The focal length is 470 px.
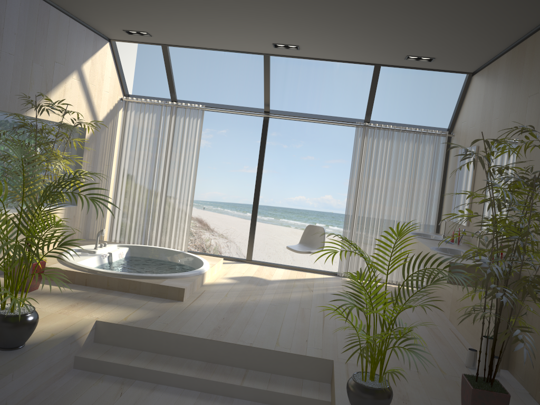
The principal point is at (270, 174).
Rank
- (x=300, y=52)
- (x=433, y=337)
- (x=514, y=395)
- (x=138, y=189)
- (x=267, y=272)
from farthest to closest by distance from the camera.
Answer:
(x=138, y=189)
(x=267, y=272)
(x=300, y=52)
(x=433, y=337)
(x=514, y=395)

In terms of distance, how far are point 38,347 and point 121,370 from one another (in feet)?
1.95

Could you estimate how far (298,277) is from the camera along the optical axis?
5.97 meters

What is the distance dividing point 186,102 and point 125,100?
0.86m

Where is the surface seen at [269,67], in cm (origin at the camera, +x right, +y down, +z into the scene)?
(0, -137, 597)

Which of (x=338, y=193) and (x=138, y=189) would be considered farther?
(x=338, y=193)

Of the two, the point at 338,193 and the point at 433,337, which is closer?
the point at 433,337

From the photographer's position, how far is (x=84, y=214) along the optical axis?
235 inches

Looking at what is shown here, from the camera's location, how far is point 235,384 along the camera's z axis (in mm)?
3205

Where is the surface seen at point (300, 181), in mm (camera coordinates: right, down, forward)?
(1085, 257, 16697)

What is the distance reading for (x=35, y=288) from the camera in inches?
163

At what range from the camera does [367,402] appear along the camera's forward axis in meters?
2.52

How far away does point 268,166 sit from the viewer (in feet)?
54.9

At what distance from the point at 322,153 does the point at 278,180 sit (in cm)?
185

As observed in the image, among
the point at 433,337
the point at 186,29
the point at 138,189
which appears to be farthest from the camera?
the point at 138,189

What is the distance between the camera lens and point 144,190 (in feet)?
21.5

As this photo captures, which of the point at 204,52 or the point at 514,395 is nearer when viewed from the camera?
the point at 514,395

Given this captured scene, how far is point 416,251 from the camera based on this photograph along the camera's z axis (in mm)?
4945

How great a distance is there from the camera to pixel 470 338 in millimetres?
4136

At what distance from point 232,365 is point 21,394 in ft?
4.58

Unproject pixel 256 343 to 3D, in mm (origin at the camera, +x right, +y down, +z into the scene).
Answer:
(-106, 1280, 3545)

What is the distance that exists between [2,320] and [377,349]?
2.31 meters

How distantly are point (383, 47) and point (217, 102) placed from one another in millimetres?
11930
